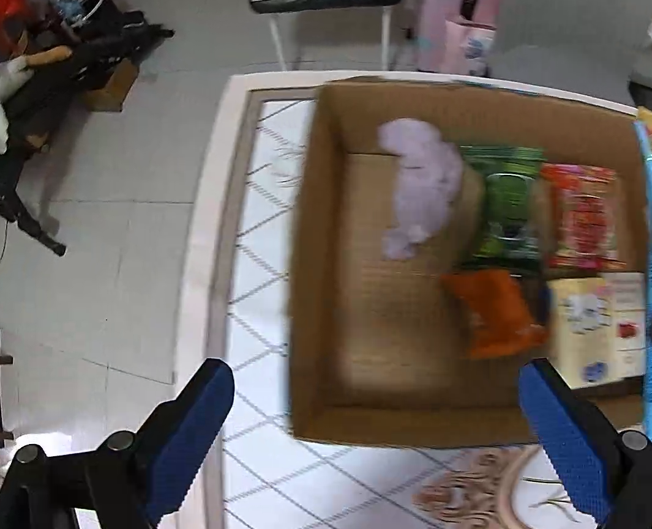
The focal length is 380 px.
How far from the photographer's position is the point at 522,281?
30.4cm

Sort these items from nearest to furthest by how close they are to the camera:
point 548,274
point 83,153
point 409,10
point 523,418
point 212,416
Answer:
1. point 212,416
2. point 523,418
3. point 548,274
4. point 409,10
5. point 83,153

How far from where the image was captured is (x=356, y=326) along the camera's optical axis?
0.323 metres

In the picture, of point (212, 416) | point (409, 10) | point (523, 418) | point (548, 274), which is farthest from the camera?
point (409, 10)

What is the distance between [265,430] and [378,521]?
0.137 m

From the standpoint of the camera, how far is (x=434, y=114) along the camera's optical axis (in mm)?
284

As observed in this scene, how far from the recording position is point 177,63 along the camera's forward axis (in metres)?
1.384

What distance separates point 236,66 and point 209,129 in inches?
12.03

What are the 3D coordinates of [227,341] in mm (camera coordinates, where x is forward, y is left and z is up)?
(347, 96, -74)

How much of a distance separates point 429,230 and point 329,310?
4.36 inches

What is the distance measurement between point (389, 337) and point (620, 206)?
289 millimetres

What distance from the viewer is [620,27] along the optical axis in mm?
535

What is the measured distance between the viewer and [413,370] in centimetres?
30.7

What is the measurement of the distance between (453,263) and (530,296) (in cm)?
8.0

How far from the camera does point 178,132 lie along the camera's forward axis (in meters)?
1.290

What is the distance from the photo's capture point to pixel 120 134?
133.9 centimetres

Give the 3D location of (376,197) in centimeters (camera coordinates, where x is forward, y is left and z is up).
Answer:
(34.7, -4.7, 6.3)

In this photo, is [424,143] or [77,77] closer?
[424,143]

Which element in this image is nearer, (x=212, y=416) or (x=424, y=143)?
(x=212, y=416)

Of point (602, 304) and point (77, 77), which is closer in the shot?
point (602, 304)

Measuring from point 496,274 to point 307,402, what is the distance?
17.6cm

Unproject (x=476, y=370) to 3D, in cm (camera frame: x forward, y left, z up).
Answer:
(30.0, -12.9, -9.4)

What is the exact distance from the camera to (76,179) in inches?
52.25
